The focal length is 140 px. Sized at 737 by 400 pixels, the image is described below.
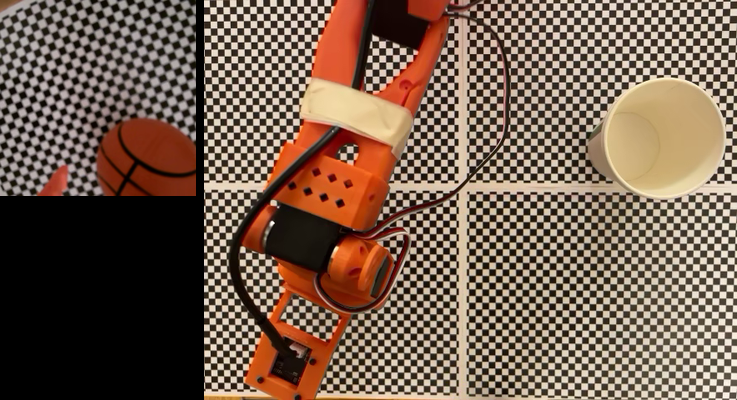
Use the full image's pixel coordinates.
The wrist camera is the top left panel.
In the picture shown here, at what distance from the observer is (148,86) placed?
118 millimetres

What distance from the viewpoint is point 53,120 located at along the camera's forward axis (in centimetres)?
11.5

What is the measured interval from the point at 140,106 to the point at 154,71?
0.030 m

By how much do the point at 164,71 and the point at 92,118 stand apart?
0.068 metres

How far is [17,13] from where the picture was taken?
0.107m

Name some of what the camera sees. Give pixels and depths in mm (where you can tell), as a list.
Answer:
- checkered mat (79, 73): 114 mm
- basketball (151, 160)

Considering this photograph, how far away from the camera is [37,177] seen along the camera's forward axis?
0.119 m

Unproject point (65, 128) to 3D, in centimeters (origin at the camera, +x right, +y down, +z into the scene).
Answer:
(-2.7, 2.6, 11.6)

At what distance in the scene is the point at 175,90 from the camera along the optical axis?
0.391 feet

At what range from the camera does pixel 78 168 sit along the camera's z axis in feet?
0.394

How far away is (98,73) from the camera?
11.5cm

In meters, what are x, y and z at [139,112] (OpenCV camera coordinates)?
(0.034, 0.012, 0.119)

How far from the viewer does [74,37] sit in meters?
0.112

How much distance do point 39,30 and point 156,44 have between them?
9.2 centimetres

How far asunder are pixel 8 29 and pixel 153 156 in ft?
0.440
